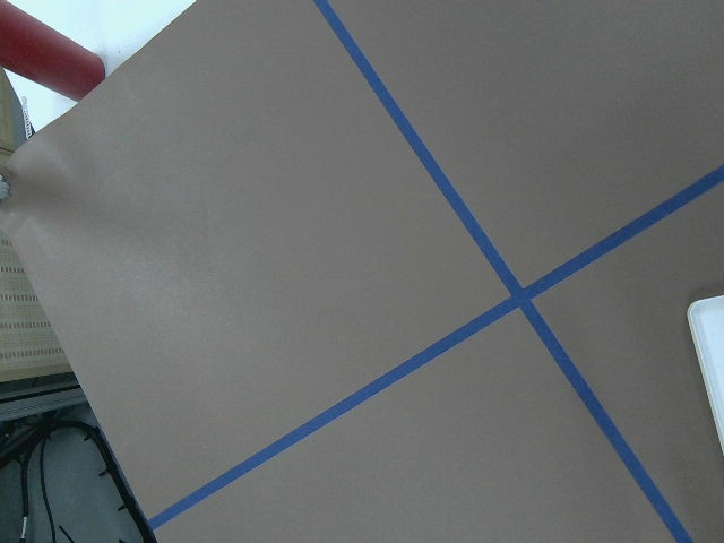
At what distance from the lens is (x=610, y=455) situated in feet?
1.29

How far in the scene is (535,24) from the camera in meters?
0.42

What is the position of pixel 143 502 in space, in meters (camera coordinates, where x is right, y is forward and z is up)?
(-0.208, 0.497, -0.216)

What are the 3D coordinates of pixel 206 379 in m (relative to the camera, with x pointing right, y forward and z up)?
(-0.144, 0.487, -0.097)

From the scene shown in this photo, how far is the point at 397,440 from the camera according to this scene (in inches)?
17.24

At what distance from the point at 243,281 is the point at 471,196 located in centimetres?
21.6

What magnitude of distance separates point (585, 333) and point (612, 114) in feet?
0.56

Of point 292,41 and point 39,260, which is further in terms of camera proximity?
point 39,260

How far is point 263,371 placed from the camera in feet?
1.55

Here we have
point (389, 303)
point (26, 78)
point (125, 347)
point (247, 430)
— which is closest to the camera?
point (389, 303)

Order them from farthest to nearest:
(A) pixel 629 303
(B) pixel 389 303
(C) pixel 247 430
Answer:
(C) pixel 247 430, (B) pixel 389 303, (A) pixel 629 303

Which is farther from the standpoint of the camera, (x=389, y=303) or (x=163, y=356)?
(x=163, y=356)

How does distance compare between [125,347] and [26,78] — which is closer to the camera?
[125,347]

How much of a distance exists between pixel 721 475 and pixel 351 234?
13.06 inches

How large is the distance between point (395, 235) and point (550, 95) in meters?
0.17

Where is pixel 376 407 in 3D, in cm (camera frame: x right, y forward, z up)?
(1.1, 44.4, -11.2)

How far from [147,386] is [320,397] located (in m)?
0.17

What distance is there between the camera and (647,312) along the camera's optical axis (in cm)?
39.3

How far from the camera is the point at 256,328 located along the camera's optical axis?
0.48 metres

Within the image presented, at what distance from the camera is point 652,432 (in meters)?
0.39

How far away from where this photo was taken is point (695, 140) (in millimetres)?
390

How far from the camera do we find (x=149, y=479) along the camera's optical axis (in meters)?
0.50

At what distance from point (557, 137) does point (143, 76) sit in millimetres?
396
